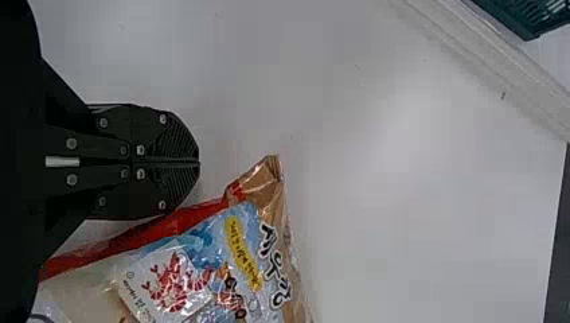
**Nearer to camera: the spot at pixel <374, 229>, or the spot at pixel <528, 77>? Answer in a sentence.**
Of the spot at pixel <374, 229> and the spot at pixel <528, 77>, the shallower in depth is the spot at pixel <374, 229>.

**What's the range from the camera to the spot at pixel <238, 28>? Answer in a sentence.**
The spot at pixel <238, 28> has a depth from the camera of 23.2 centimetres.

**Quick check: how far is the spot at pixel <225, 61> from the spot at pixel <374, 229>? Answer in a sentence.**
The direct distance between the spot at pixel <225, 61> and the spot at pixel <374, 229> works out to 19.4 centimetres.

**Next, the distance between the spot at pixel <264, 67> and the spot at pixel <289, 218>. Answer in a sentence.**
The direct distance between the spot at pixel <264, 67> and the spot at pixel <289, 218> works out to 12.5 centimetres.

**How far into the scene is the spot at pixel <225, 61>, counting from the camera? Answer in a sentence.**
From where the picture was taken, the spot at pixel <225, 61> is about 22.7 centimetres away.

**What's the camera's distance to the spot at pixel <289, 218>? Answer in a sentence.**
The distance between the lens and the spot at pixel <289, 218> is 23.7 centimetres.

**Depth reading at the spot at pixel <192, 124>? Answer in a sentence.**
The distance from the camera to the spot at pixel <192, 124> is 21.4 centimetres.

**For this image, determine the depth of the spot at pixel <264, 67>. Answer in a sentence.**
The spot at pixel <264, 67> lies at roughly 23.9 centimetres from the camera.

